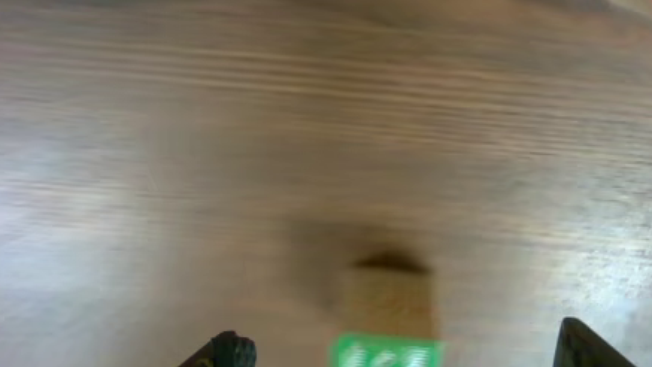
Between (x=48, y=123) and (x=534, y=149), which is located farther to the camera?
(x=48, y=123)

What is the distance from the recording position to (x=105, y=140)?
155 millimetres

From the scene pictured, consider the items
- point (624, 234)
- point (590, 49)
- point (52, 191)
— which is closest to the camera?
point (590, 49)

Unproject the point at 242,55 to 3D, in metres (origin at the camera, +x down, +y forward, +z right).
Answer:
(-0.035, 0.136, -0.022)

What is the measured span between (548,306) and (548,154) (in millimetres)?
58

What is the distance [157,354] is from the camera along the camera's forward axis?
197 millimetres

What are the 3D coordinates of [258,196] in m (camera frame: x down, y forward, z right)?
(0.004, 0.156, -0.020)

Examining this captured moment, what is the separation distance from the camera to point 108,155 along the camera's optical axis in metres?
0.157

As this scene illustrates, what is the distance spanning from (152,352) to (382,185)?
0.118 meters

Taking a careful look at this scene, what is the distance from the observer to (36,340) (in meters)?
0.202

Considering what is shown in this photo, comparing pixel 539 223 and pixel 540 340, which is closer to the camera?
pixel 539 223

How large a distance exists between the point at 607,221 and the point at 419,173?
6.1 cm

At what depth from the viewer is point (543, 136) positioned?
132mm

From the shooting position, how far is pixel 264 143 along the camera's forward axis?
147 millimetres

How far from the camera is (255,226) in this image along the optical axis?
16.2 centimetres

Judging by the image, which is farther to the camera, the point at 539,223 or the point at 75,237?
the point at 75,237

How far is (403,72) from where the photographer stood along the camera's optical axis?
13.0 cm

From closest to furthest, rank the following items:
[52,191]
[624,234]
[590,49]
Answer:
1. [590,49]
2. [624,234]
3. [52,191]

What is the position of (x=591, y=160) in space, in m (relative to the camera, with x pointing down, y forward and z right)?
(-0.007, 0.133, 0.078)

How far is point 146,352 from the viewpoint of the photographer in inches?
7.78

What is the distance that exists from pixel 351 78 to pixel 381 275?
0.066 metres

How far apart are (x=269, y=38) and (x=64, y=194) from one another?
0.087m

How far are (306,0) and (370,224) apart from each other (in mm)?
69
